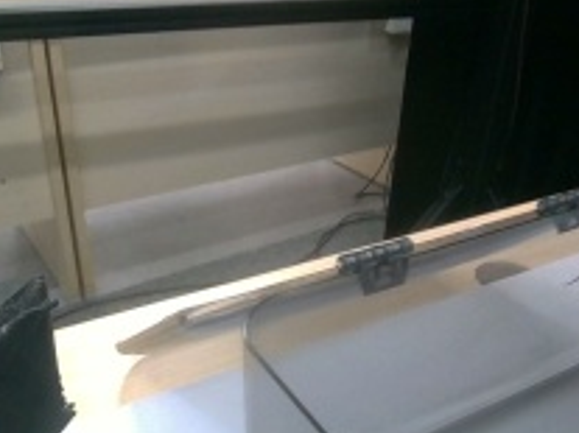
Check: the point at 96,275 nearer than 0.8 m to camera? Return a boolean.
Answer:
False
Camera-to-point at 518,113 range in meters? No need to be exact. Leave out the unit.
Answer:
1.4
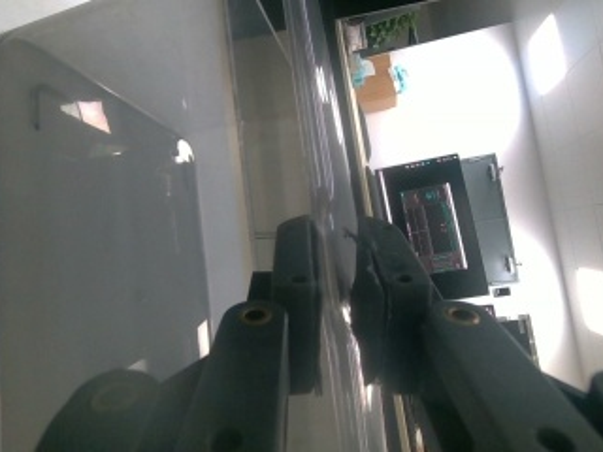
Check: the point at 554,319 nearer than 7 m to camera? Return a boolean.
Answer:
True
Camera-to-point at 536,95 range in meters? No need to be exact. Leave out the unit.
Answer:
3.7
